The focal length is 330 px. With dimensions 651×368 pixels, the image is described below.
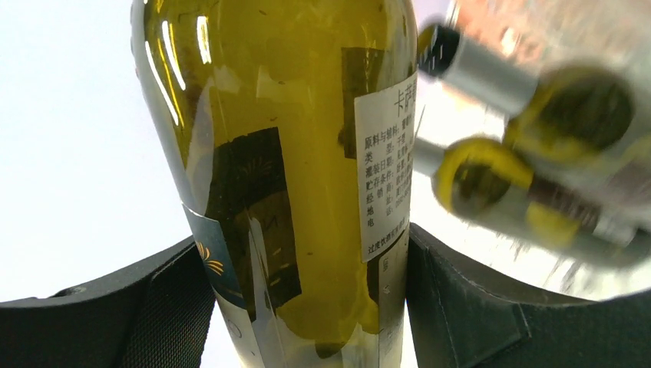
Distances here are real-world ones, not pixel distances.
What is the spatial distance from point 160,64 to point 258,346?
0.268 ft

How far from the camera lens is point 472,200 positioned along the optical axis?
24.6 centimetres

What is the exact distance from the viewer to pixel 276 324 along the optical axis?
96 millimetres

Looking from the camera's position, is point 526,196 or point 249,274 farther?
point 526,196

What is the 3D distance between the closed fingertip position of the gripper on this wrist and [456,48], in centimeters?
11.4

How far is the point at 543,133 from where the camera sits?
0.633 ft

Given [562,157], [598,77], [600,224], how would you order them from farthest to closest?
[600,224] → [562,157] → [598,77]

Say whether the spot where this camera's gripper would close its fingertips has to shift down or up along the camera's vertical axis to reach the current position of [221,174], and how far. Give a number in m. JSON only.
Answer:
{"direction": "up", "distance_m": 0.022}

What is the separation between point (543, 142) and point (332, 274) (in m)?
0.176

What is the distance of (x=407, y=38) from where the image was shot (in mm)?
72

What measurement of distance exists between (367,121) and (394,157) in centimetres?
1.4

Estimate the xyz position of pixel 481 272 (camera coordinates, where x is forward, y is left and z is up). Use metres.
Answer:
(0.089, -0.041, -0.023)

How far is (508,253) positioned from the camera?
0.425 metres

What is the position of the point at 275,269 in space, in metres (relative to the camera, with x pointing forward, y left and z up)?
(0.085, 0.013, -0.021)

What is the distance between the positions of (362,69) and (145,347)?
0.083 meters

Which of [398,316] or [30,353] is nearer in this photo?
[30,353]

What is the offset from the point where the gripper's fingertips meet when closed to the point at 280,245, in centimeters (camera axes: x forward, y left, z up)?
(-6.7, 0.4, 0.5)

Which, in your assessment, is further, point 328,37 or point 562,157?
point 562,157

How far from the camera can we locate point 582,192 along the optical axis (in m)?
0.244

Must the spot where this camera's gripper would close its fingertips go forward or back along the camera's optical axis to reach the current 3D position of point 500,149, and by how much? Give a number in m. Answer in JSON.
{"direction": "forward", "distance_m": 0.085}

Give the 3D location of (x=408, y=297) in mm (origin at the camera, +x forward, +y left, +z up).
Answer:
(129, -31, -42)

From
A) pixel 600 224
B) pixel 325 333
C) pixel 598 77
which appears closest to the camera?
pixel 325 333

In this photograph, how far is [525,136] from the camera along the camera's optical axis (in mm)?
203

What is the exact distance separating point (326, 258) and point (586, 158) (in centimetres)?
18.9

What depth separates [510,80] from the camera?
177 mm

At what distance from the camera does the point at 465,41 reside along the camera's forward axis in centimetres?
16.2

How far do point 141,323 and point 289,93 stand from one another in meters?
0.065
